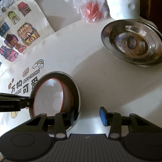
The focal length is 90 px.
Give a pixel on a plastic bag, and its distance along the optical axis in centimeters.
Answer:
(91, 12), 24.5 centimeters

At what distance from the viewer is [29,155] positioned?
0.031 meters

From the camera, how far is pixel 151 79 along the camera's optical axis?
0.521 feet

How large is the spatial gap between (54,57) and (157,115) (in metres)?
0.314

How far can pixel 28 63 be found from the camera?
325 millimetres

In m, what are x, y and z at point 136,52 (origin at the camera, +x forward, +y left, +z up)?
(0.182, -0.128, 0.069)

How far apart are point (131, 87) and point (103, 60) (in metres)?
0.092

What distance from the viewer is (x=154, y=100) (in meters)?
0.142

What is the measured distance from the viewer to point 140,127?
55mm

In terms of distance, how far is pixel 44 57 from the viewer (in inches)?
11.63

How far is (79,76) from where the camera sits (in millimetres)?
221

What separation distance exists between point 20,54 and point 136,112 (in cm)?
50.0

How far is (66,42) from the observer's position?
0.948ft

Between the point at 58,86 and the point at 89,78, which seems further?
the point at 89,78

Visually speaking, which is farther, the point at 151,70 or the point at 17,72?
the point at 17,72

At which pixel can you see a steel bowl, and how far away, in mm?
(76, 87), 142 mm

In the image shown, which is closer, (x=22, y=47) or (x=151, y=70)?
(x=151, y=70)

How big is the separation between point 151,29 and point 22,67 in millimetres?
472

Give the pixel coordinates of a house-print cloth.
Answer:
[12,31]

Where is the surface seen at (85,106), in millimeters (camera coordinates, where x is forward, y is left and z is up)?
(188, -10, -54)
